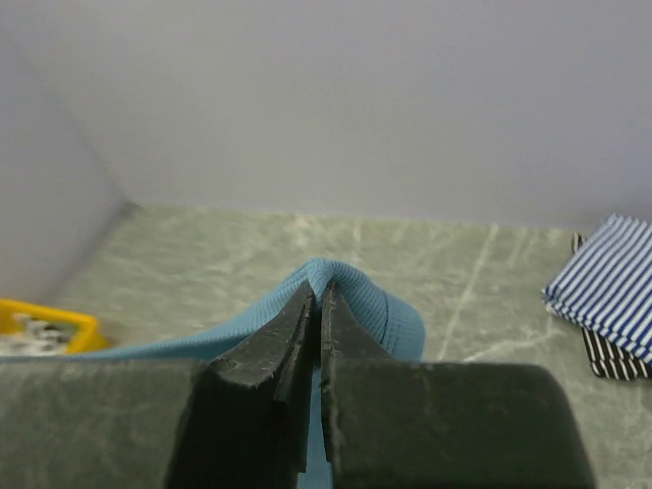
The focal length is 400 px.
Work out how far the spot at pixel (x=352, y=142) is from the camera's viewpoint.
approximately 64.5 cm
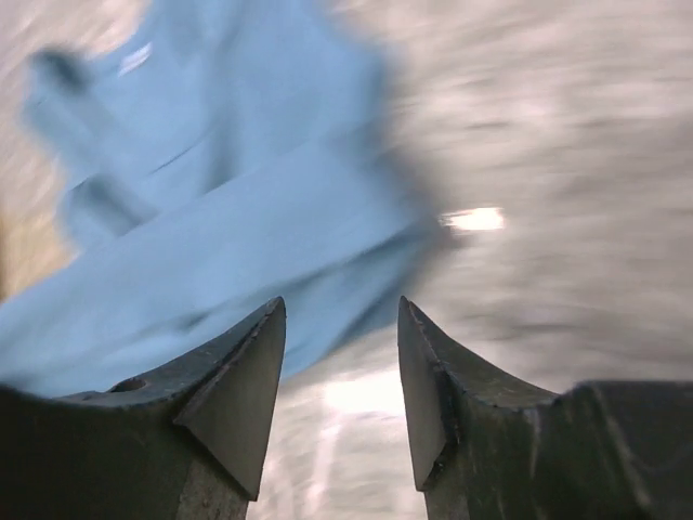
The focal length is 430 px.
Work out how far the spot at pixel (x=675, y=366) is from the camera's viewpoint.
approximately 15.4 cm
